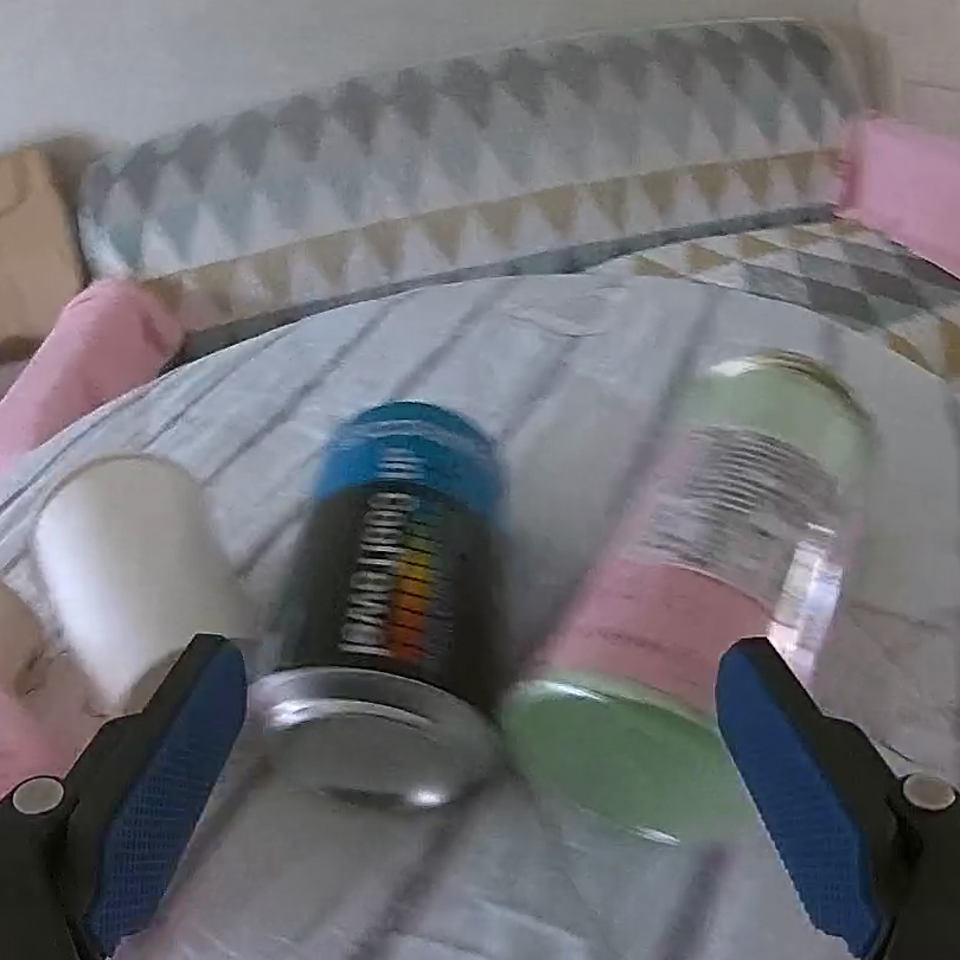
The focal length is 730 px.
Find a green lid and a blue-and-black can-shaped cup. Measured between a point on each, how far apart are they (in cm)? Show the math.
Green lid: pixel (619, 750), depth: about 14.0 cm
Blue-and-black can-shaped cup: pixel (375, 702), depth: about 14.8 cm
Difference across the image: about 5.2 cm
Depth difference = 14.8 - 14.0 = 0.8 cm
Distance = sqrt(difference across the image^2 + depth difference^2) = sqrt(5.2^2 + 0.8^2) = 5.3 cm
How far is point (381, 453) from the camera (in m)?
0.208
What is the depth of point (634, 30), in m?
1.249
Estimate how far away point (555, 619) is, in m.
0.219
